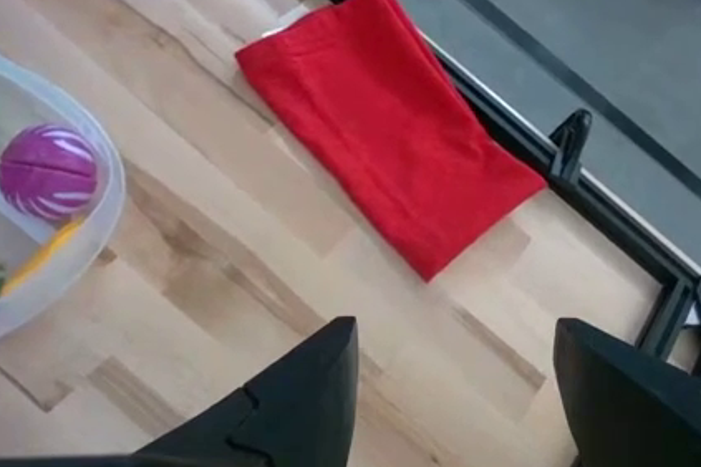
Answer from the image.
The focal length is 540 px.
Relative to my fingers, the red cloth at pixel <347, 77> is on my left.
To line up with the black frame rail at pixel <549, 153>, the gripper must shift right.
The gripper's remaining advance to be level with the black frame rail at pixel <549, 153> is 35.2 centimetres.
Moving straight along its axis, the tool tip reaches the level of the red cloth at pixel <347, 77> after 34.7 centimetres.
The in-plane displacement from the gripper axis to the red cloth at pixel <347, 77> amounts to 6.8 centimetres to the left and 3.3 centimetres up.
